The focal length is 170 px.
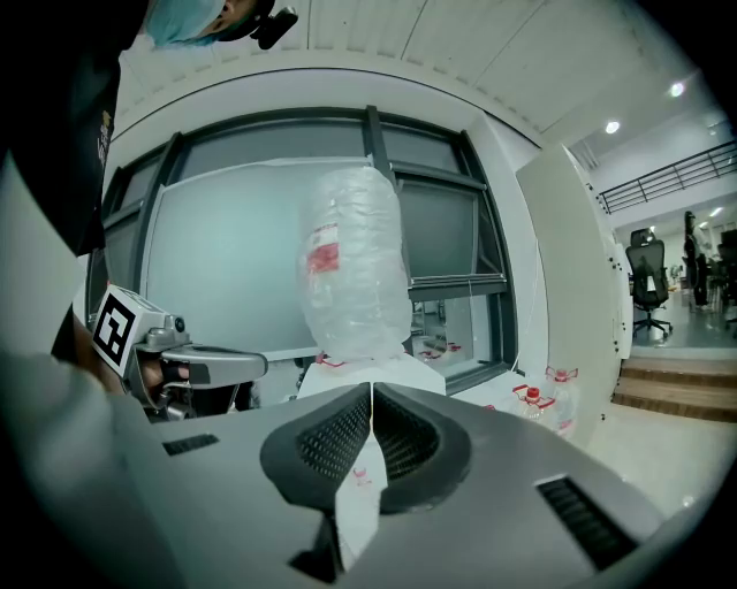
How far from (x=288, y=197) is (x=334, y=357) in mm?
1039

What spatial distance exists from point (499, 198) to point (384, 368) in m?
1.699

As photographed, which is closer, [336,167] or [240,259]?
[240,259]

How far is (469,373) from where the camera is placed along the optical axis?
3.958ft

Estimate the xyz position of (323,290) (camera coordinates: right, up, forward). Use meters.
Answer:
(-0.094, 0.009, 0.341)

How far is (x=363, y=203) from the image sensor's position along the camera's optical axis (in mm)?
357

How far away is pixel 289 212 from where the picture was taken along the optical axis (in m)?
0.952

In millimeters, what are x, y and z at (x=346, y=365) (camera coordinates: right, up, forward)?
(-59, -173, 408)

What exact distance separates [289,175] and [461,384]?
73.51 inches

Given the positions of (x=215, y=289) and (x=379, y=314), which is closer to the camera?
(x=379, y=314)

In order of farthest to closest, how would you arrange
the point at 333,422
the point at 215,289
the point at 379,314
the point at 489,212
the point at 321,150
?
the point at 489,212 → the point at 321,150 → the point at 215,289 → the point at 379,314 → the point at 333,422

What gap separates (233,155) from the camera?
2.839 ft

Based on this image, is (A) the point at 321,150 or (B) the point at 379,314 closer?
(B) the point at 379,314

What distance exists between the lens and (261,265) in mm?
900

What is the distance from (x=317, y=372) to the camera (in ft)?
1.378

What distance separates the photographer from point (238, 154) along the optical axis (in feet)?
2.874

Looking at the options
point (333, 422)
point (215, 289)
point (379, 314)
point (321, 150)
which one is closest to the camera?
point (333, 422)

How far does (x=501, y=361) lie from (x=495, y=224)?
121.2 cm

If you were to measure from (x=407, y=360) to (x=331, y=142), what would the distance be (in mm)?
1542

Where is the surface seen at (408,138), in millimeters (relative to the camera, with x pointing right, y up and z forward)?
(360, 1488, 1307)

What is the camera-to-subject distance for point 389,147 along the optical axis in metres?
1.239

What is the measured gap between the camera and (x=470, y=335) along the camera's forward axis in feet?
5.431

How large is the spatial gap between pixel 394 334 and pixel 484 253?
59.64 inches
